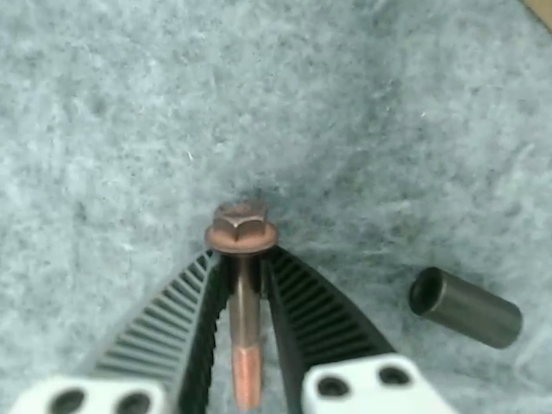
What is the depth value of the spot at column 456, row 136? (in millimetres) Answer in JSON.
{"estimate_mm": 138}
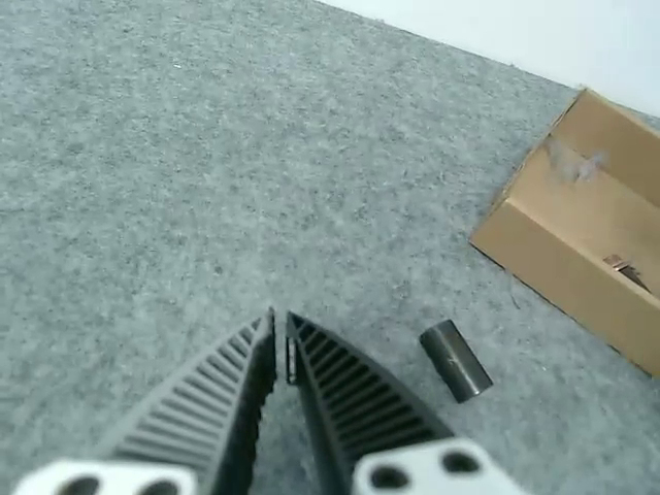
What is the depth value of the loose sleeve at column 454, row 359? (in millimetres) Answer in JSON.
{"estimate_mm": 195}
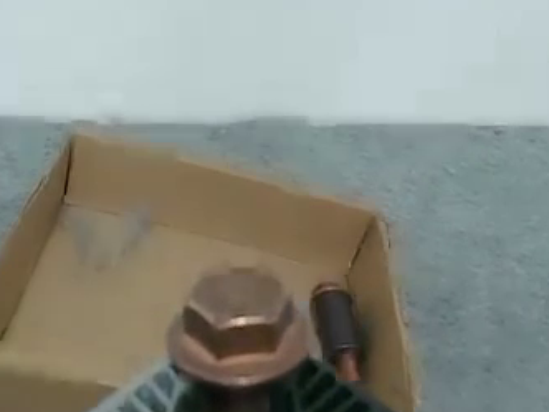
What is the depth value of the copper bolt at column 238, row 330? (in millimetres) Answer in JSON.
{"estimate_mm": 113}
